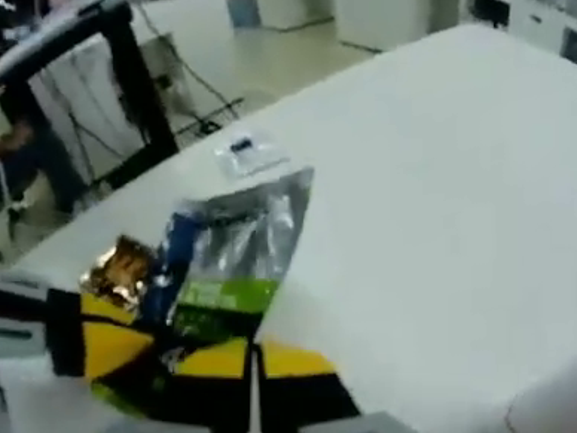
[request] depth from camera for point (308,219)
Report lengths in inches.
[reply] About 9.4 inches
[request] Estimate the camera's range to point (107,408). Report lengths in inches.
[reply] About 5.7 inches
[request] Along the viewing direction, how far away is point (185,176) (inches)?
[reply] About 11.5 inches
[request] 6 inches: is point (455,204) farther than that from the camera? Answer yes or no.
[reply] Yes
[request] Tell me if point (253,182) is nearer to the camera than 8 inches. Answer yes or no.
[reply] No
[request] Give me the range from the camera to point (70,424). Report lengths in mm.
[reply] About 133 millimetres
